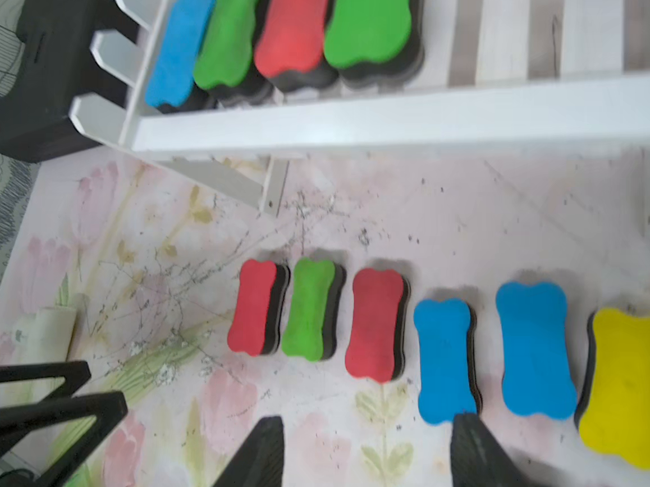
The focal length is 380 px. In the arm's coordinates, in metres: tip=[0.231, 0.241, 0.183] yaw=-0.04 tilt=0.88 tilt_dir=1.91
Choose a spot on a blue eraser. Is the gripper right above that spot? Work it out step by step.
Blue eraser: at (445, 359)
Going straight down, the gripper lands at: (467, 393)
Offset right in the picture ~ -0.013 m
Offset up in the picture ~ 0.018 m
Picture right, in the arm's axes = (cos(yaw), sin(yaw)) = (cos(-0.04), sin(-0.04)) = (0.999, -0.040)
Picture up, in the arm's axes = (-sin(yaw), cos(yaw)) = (0.040, 0.999)
Move = offset right * picture right + offset up * picture up = -0.013 * (0.999, -0.040) + 0.018 * (0.040, 0.999) = (-0.012, 0.019) m
Goal = tip + move = (0.231, 0.241) + (-0.012, 0.019) = (0.219, 0.260) m
Length of the move = sqrt((-0.012)**2 + 0.019**2) = 0.022 m
Lined up (within 0.02 m)? 0.022 >= 0.02, so no
